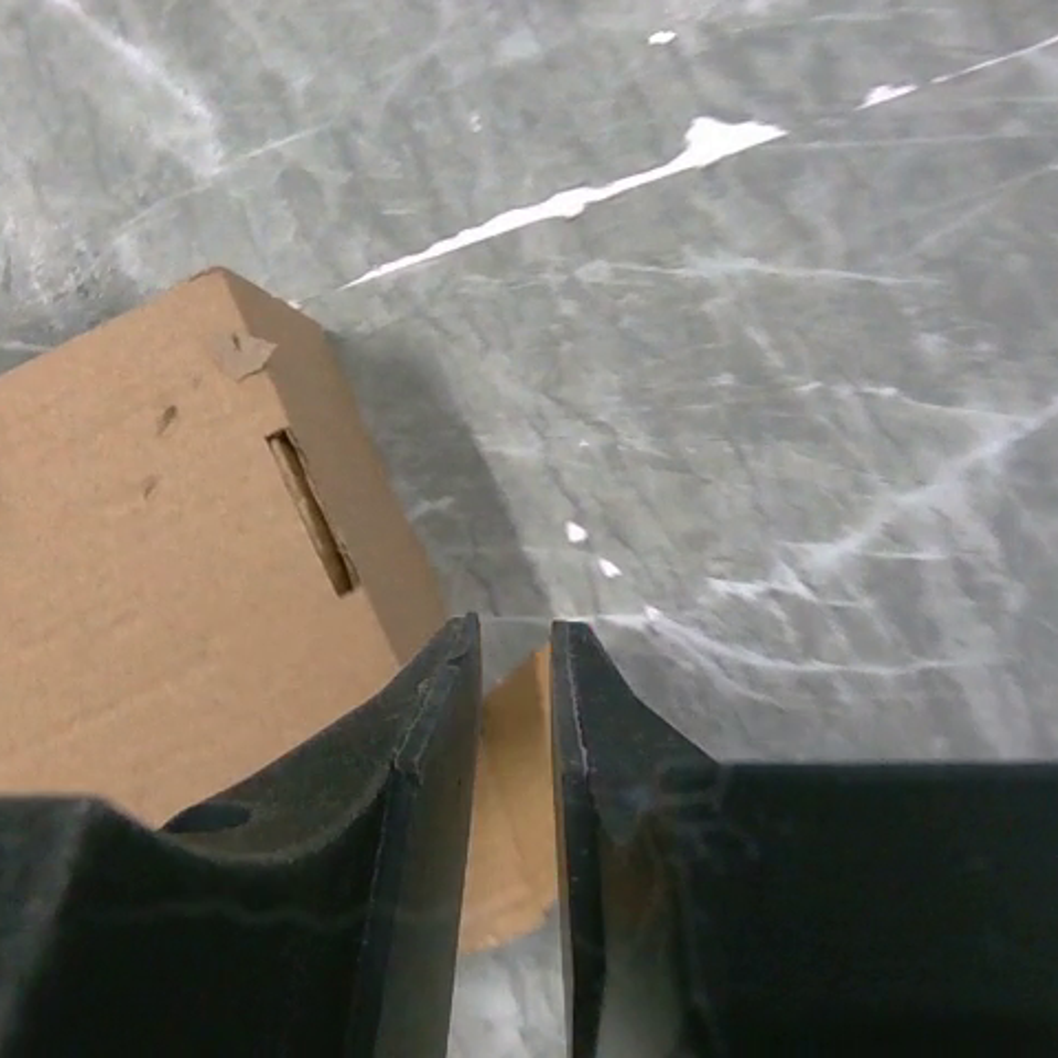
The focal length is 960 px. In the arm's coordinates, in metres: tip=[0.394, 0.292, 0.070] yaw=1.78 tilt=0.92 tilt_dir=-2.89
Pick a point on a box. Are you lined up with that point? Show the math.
Box: pixel (71, 596)
Where the gripper would land if lowered straight down: (543, 623)
Error right in the image ≈ -0.077 m
Error up in the image ≈ 0.007 m
Image right, in the arm's axes = (cos(yaw), sin(yaw)) = (cos(1.78), sin(1.78)) = (-0.208, 0.978)
Image up, in the arm's axes = (-sin(yaw), cos(yaw)) = (-0.978, -0.208)
Move = error right · image right + error up · image up = -0.077 · (-0.208, 0.978) + 0.007 · (-0.978, -0.208) = (0.009, -0.077) m
Target = tip + move = (0.394, 0.292) + (0.009, -0.077) = (0.403, 0.215) m
Length of the move = √(0.009² + (-0.077)²) = 0.078 m
Lined up (within 0.02 m)? 0.078 ≥ 0.02, so no
